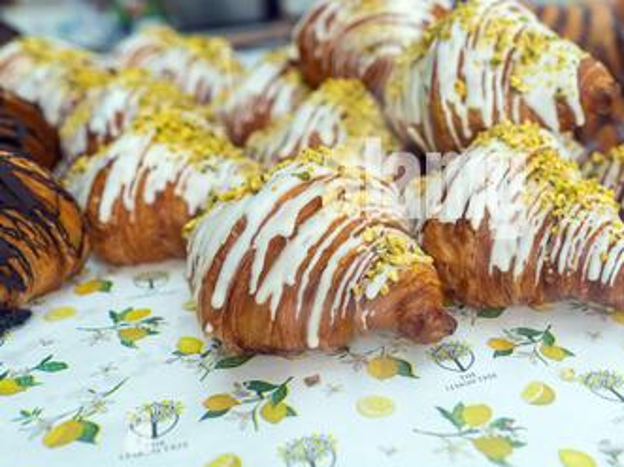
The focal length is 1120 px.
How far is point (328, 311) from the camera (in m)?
0.49
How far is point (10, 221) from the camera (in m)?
0.55
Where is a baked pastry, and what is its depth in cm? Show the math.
Pixel: (312, 262)
Opposite edges: (189, 251), (436, 275)
Apparent size = sqrt((436 - 189)**2 + (275 - 251)**2) = 248 px
Actual size ~ 11.0 cm
Depth = focal length * actual size / apparent size = 1120 * 11.0 / 248 = 49.7 cm
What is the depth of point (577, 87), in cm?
57.0
